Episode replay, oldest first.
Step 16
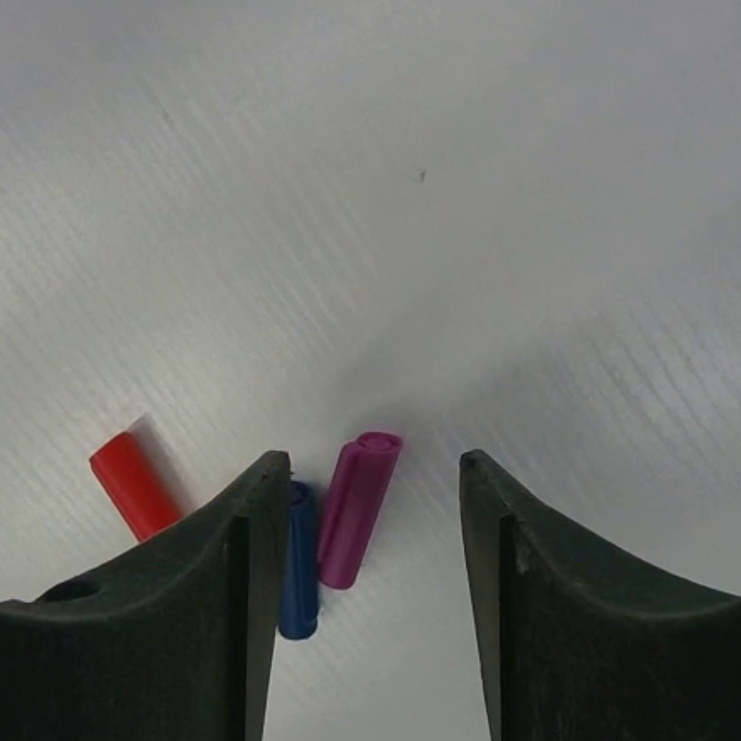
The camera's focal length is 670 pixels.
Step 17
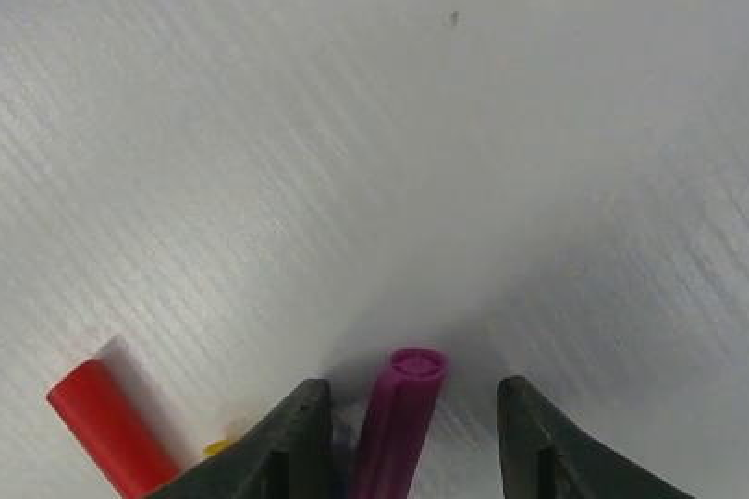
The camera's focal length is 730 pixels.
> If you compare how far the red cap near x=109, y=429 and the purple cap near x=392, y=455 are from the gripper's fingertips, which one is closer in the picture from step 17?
The purple cap
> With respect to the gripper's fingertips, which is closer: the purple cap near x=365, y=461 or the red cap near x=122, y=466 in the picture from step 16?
The purple cap
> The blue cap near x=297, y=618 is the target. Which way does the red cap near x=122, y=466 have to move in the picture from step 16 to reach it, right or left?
Right
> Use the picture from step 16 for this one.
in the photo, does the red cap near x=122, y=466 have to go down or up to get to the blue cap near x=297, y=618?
Down
